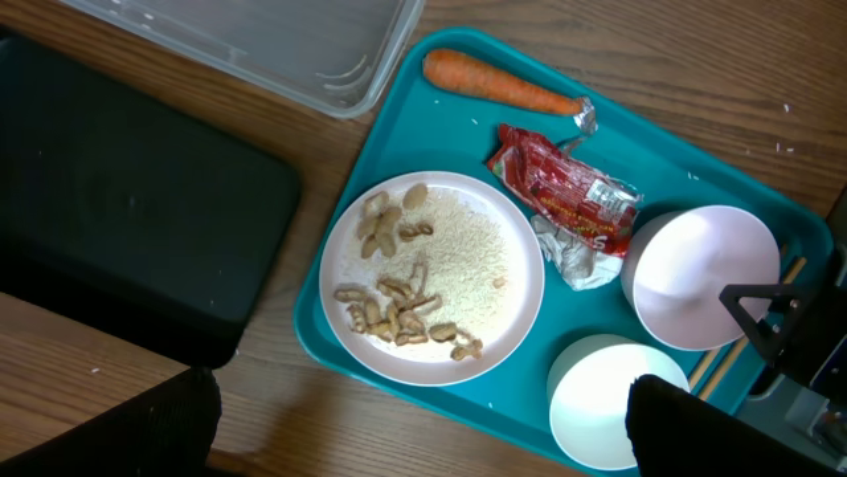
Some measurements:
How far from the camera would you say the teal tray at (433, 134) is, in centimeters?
35.0
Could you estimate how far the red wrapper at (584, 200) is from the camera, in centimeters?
35.2
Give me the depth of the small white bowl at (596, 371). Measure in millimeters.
385
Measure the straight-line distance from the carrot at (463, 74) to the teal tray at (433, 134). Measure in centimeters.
5.3
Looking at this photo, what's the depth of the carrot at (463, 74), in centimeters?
31.8
